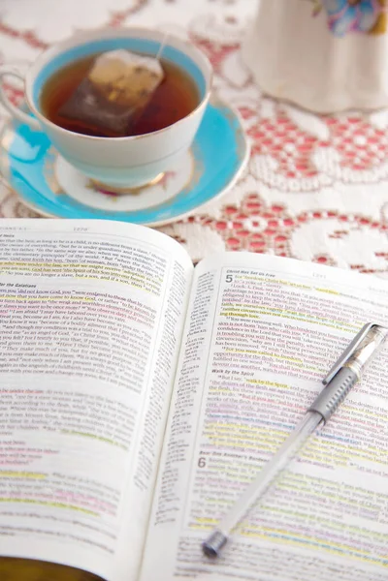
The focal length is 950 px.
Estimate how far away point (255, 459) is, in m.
0.422
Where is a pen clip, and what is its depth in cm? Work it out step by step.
Pixel: (347, 352)
Edge pixels: (323, 383), (371, 322)
Size in pixels = sqrt((371 - 323)^2 + (383 - 322)^2) = 78 px
Actual size: about 3.7 cm
Distance from the camera = focal length * actual size / size in pixels = 950 * 3.7 / 78 = 45.1 cm
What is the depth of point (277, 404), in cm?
43.7
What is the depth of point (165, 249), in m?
0.488
